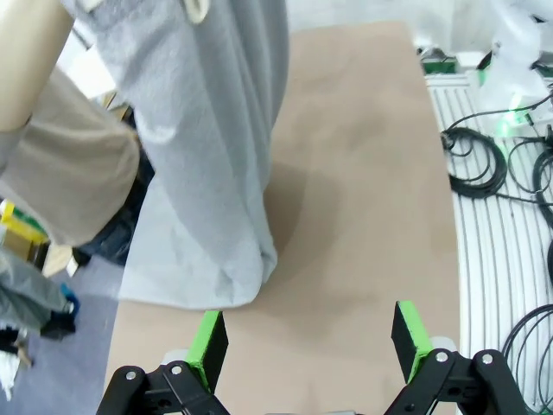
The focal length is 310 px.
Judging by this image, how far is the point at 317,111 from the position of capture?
1.965ft

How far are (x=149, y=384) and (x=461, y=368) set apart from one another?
0.106 m

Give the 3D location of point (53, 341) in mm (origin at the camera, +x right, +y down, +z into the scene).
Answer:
(-1514, 886, 1617)

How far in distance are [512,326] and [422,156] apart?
1.179 feet

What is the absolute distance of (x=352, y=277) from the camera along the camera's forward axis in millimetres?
434

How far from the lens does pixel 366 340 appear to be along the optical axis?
387mm

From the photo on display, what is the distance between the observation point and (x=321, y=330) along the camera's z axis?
16.25 inches

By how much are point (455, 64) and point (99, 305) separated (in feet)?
7.906

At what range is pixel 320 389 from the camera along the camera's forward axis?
375mm

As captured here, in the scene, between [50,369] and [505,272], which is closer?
[505,272]

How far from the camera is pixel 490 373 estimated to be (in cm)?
7.3

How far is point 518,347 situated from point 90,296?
6.785 feet

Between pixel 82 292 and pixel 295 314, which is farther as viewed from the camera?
pixel 82 292

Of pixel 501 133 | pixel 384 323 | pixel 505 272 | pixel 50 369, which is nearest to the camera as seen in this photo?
pixel 384 323

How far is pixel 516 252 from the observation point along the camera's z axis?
479 mm

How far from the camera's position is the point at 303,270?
46.4cm

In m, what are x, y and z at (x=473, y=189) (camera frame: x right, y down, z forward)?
(0.407, -0.044, 0.552)

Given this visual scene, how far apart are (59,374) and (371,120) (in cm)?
221.4

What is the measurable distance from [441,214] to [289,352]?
0.996ft

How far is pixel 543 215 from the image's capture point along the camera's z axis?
48.2 centimetres

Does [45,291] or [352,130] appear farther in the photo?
[45,291]

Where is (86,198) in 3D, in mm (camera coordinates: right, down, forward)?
(-395, -27, 574)

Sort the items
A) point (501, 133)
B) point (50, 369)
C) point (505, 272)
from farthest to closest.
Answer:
point (50, 369)
point (501, 133)
point (505, 272)
